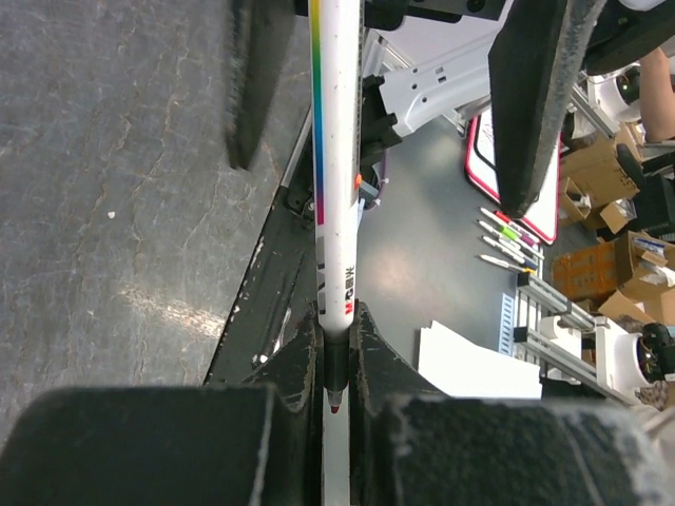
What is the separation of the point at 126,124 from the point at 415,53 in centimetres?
53.5

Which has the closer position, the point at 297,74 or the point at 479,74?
the point at 479,74

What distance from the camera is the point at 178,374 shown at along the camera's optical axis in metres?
0.413

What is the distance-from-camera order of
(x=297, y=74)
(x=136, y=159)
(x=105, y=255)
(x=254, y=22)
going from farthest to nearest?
(x=297, y=74)
(x=136, y=159)
(x=105, y=255)
(x=254, y=22)

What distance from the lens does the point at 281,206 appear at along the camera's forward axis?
53.2 cm

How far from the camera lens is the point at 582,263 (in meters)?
2.479

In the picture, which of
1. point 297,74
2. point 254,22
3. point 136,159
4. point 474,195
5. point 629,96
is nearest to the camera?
point 254,22

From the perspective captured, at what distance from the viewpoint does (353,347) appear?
0.347 feet

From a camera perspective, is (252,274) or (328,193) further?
(252,274)

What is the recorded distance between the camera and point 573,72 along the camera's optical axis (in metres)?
0.091

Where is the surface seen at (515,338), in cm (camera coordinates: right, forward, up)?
(31.3, 75.3, -15.5)

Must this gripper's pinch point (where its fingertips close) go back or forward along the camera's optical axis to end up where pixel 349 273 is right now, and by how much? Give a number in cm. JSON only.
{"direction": "back", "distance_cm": 4.1}

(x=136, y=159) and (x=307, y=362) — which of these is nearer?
(x=307, y=362)

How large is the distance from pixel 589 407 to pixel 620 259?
2.744 metres

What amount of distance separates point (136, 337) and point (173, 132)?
0.232 m

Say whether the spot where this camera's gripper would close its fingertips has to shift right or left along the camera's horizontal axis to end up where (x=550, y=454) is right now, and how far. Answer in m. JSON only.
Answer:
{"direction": "right", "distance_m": 0.018}

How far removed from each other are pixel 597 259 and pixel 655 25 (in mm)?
2415

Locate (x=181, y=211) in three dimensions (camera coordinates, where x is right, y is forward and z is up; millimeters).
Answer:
(-179, 455, 47)

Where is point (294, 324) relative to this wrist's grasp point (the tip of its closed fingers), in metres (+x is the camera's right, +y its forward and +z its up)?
(-0.057, 0.350, -0.065)

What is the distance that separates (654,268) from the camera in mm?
2233

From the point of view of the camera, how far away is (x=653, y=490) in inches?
1.15

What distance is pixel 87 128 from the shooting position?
16.44 inches

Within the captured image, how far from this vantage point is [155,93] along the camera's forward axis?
1.539 ft

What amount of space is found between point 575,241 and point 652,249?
601 millimetres

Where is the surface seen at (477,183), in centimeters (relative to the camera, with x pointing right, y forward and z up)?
(25.6, 79.4, 13.5)

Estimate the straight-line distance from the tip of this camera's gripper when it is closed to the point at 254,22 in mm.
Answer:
93

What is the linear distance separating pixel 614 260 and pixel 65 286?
266.9 centimetres
